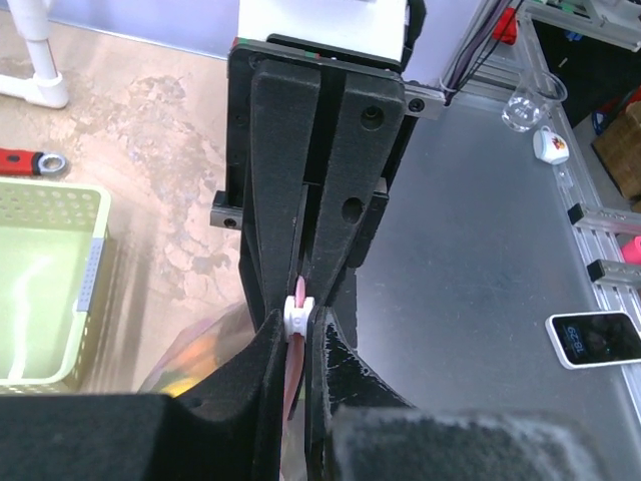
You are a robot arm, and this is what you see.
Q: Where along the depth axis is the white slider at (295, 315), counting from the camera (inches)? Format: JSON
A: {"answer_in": 5.6}
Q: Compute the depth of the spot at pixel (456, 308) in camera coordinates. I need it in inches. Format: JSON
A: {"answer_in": 23.2}
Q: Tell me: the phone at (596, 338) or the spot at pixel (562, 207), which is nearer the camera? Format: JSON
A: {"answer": "phone at (596, 338)"}
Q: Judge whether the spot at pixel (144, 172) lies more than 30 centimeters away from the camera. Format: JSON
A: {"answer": true}
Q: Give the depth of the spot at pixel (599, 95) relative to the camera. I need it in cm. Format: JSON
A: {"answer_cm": 148.4}
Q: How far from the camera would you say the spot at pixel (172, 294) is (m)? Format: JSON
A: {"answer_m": 0.509}
